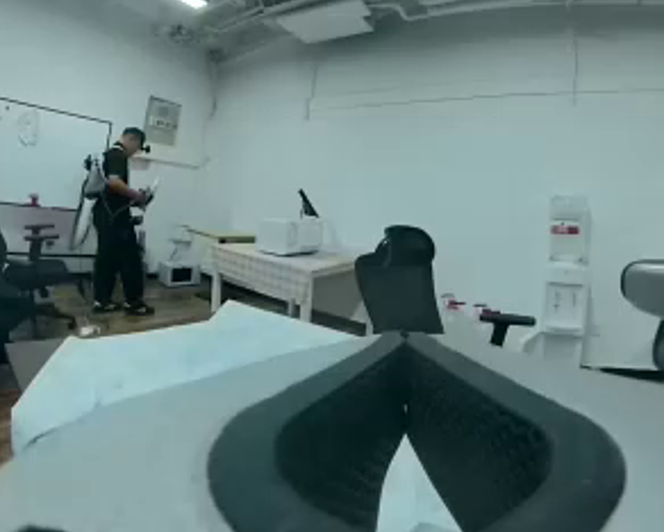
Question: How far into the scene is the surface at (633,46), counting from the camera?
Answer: 1.55 meters, roughly.

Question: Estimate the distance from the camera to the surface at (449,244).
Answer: Maybe 2.64 meters.

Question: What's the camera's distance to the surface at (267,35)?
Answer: The camera is 3.59 meters from the surface at (267,35).

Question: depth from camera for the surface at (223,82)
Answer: About 4.15 meters.

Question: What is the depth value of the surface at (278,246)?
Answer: I'd estimate 2.49 meters.

